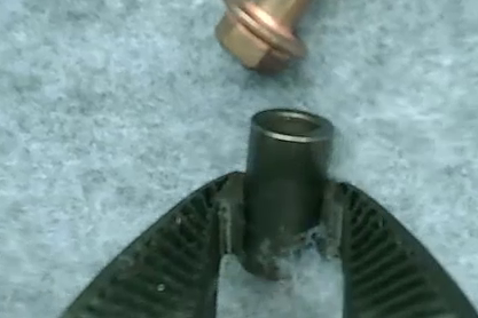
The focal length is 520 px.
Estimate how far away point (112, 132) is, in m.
0.124
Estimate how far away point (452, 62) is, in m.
0.107
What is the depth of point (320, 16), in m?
0.109
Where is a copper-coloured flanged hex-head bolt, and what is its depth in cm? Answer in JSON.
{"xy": [256, 32], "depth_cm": 9.6}
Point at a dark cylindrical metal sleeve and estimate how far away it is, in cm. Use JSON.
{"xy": [289, 152], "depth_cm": 10.3}
